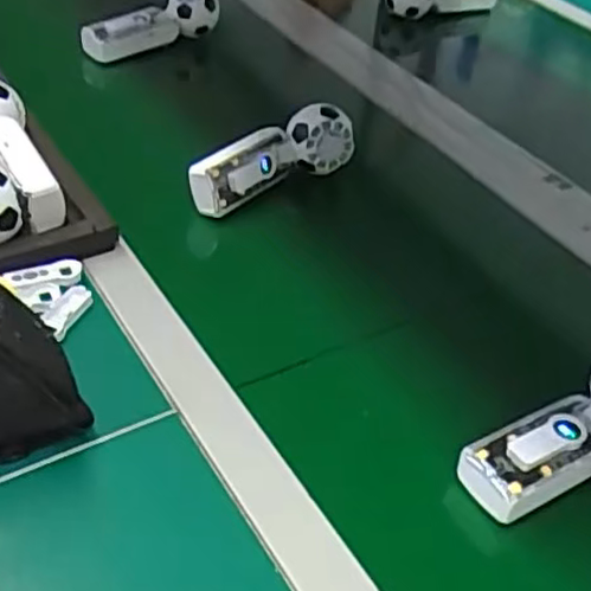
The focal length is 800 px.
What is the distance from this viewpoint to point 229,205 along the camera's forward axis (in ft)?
2.28

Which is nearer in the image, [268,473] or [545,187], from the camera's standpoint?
[268,473]

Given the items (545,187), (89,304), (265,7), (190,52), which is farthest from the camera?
(265,7)

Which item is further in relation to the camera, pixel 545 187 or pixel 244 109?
pixel 244 109

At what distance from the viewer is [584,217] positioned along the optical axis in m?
0.76

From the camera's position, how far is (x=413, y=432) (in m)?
0.96

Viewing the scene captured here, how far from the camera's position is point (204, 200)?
0.68 meters

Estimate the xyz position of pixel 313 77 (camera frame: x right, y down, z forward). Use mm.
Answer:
(24, -294, 1066)

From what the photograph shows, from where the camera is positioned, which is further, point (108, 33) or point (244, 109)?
point (244, 109)

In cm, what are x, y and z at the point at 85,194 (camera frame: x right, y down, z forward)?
(-17.8, -8.6, 67.2)

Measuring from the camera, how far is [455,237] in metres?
1.37

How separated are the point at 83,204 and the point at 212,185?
0.11m

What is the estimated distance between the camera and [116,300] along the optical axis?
1.997ft

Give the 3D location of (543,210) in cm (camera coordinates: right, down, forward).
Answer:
(24.1, -8.3, 77.9)

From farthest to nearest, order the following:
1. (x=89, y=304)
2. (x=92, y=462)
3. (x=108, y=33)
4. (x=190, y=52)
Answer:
(x=190, y=52)
(x=108, y=33)
(x=89, y=304)
(x=92, y=462)

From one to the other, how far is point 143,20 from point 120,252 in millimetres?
425

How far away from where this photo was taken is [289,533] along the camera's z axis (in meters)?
0.46

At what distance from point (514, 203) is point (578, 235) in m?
0.07

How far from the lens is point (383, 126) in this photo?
1.22 meters

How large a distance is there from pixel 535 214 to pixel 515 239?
0.52 m

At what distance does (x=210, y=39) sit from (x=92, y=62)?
158 millimetres

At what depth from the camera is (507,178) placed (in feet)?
2.67

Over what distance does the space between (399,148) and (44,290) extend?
31.61 inches
